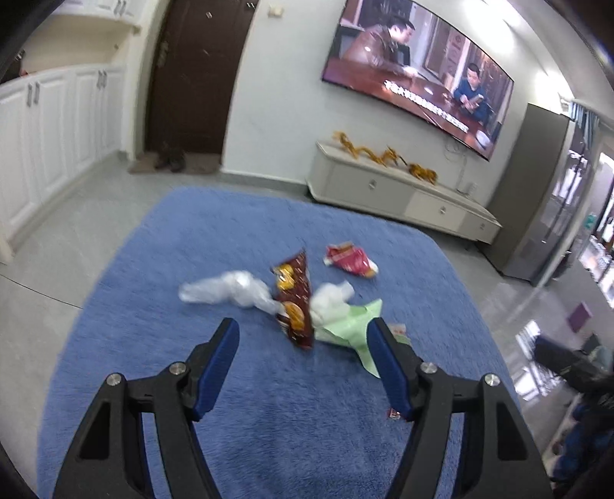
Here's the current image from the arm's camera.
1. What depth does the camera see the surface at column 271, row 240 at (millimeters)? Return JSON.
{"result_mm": 346}
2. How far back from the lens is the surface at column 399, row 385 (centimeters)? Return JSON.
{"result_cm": 7.0}
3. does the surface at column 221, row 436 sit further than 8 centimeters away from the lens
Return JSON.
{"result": true}
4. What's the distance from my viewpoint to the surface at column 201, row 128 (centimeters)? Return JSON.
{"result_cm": 177.8}
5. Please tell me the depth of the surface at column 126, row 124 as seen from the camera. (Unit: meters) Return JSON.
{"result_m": 1.396}
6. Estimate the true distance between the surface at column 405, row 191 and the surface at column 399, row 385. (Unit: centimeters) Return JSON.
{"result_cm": 155.4}
